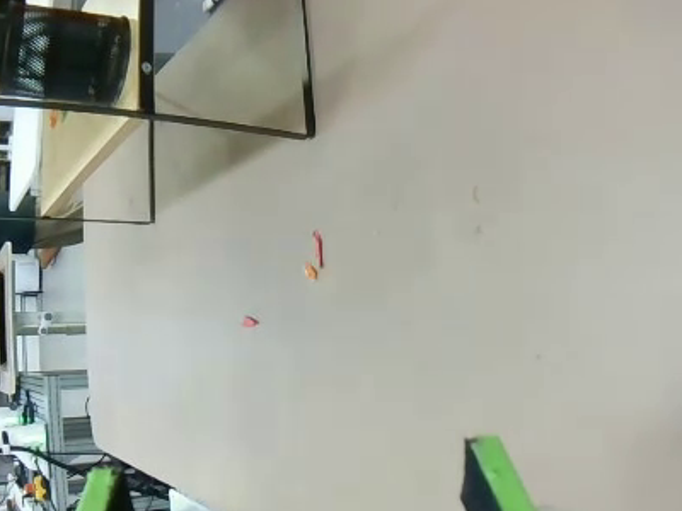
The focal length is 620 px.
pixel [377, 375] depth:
46.2 centimetres
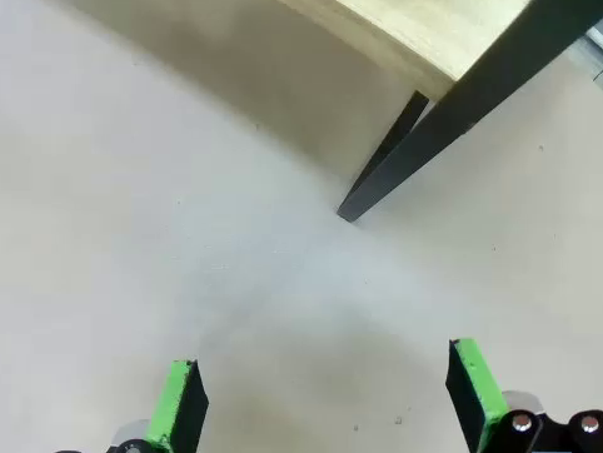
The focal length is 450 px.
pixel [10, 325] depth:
23.2 centimetres
